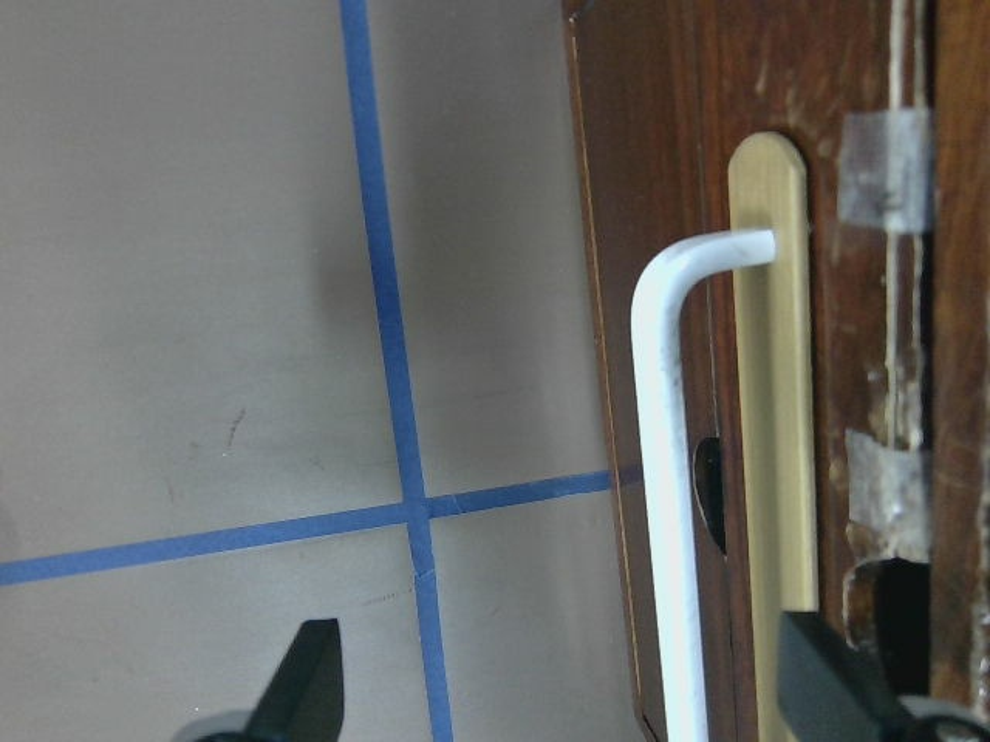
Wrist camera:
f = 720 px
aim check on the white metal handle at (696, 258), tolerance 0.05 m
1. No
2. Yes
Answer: 1.
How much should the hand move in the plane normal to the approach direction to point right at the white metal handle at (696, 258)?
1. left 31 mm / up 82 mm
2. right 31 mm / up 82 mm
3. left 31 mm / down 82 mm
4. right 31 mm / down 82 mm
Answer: 2.
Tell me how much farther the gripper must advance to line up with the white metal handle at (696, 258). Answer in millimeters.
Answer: 6 mm
